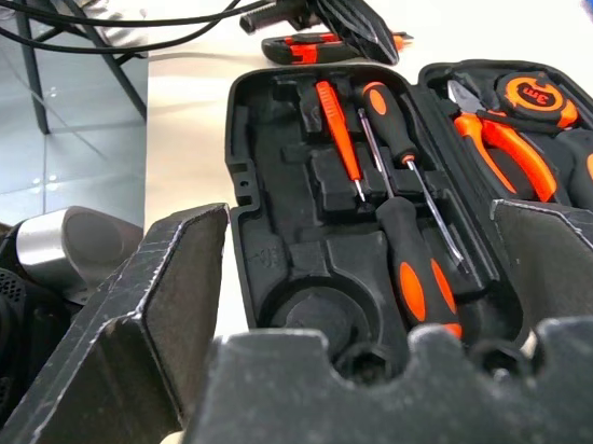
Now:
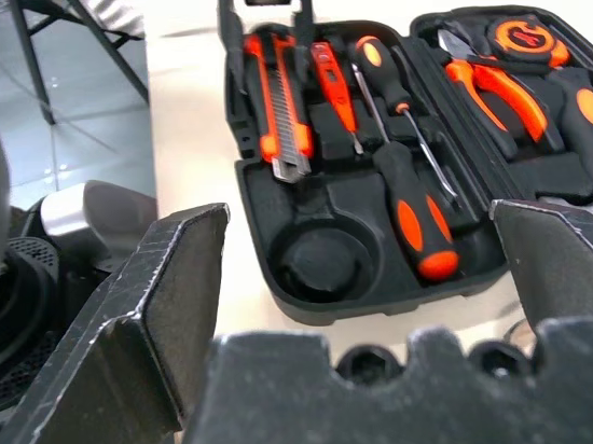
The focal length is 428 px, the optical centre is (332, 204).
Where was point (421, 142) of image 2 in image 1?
[426, 198]
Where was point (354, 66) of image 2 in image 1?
[360, 112]
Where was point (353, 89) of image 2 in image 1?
[358, 136]
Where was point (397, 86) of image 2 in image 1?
[403, 136]
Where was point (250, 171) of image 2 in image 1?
[246, 220]
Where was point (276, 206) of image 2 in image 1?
[271, 260]
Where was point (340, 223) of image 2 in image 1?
[338, 283]
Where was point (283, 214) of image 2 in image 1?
[277, 270]
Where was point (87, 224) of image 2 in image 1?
[64, 254]
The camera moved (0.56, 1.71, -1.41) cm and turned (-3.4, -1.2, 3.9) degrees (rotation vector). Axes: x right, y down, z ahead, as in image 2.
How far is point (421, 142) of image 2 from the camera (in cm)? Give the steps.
Match in image 1: (426, 198)
Lens distortion: small
Without the rotation = (426, 198) rotated by (3.4, 1.2, -3.9) degrees = (434, 166)
Disparity in y = 166 - 142 = 24 px
Pixels from centre = 166 - 204 = -38 px
Depth = (focal length * move down - pixels from centre * move ahead) / disparity = (428 * 1.71 - (-38) * (-1.41)) / 24 = (731.88 - 53.58) / 24 = 678.3 / 24 = 28.3 cm
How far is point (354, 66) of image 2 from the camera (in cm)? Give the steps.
Match in image 1: (360, 112)
Lens distortion: small
Without the rotation = (360, 112) rotated by (3.4, 1.2, -3.9) degrees = (362, 83)
Disparity in y = 83 - 66 = 17 px
Pixels from centre = 83 - 204 = -121 px
Depth = (focal length * move down - pixels from centre * move ahead) / disparity = (428 * 1.71 - (-121) * (-1.41)) / 17 = (731.88 - 170.61) / 17 = 561.27 / 17 = 33.0 cm
